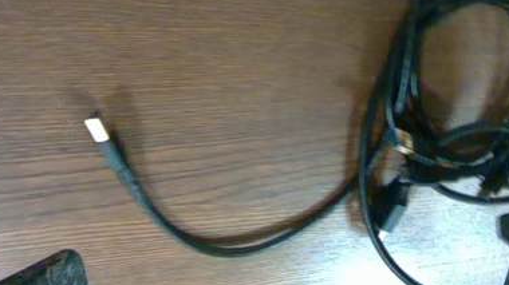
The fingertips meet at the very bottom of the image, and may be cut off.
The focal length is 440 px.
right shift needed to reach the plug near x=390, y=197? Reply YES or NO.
YES
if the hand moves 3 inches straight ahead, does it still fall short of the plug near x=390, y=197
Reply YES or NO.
YES
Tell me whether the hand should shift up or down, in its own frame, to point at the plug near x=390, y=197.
down
